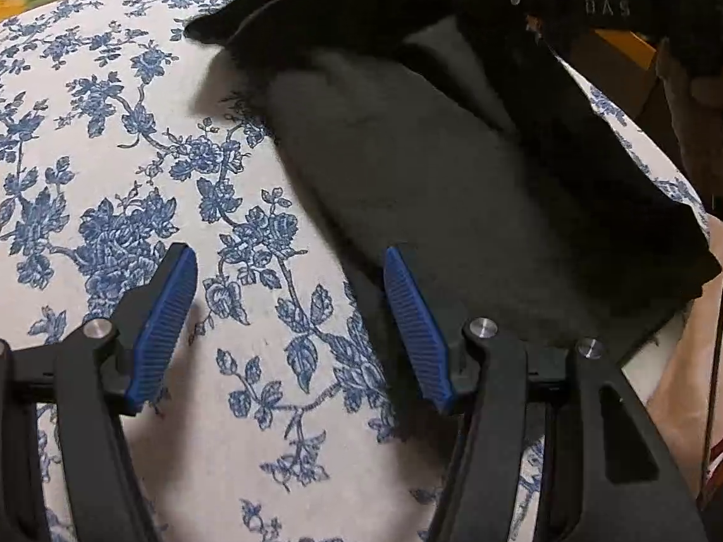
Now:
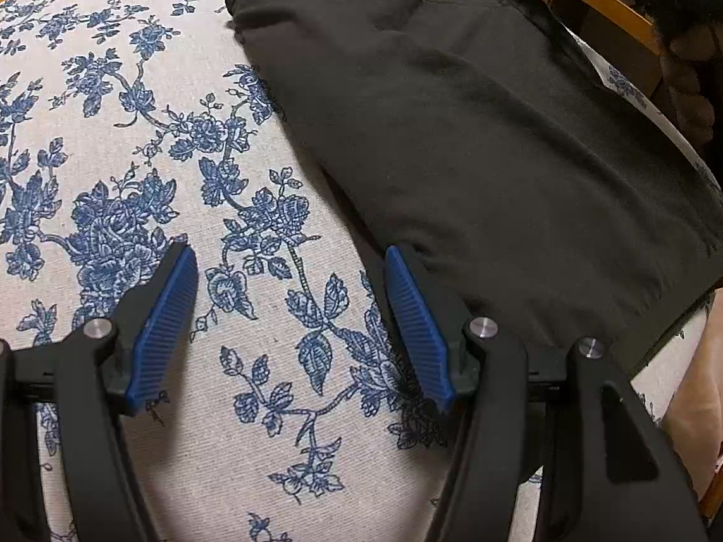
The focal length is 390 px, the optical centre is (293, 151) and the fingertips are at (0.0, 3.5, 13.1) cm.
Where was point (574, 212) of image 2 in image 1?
[544, 228]
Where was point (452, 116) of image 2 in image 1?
[438, 138]
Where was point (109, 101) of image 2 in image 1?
[112, 123]
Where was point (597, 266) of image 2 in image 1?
[564, 278]
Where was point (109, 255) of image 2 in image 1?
[114, 266]
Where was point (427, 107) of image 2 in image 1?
[414, 129]
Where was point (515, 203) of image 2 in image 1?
[486, 221]
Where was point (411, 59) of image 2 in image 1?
[401, 83]
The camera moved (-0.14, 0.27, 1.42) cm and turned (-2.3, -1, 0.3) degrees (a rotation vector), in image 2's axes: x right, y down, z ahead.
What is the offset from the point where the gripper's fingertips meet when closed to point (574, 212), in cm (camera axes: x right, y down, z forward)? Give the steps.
In image 1: (544, 228)
Lens distortion: too large to triangulate
Estimated depth ≈ 12.8 cm
Right of the camera ≈ 11.5 cm
Down from the camera ≈ 2.5 cm
From the fingertips = (right, down, depth) - fingertips = (11.5, 2.5, 12.8) - (0.0, 3.5, 13.1) = (11.5, -1.0, -0.3) cm
Between the fingers? no
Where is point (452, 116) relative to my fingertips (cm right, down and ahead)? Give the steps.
In image 1: (438, 138)
Lens distortion: too large to triangulate
Estimated depth ≈ 15.4 cm
Right of the camera ≈ 6.7 cm
Down from the camera ≈ -1.5 cm
From the fingertips = (right, down, depth) - fingertips = (6.7, -1.5, 15.4) - (0.0, 3.5, 13.1) = (6.7, -5.0, 2.3) cm
Between the fingers? no
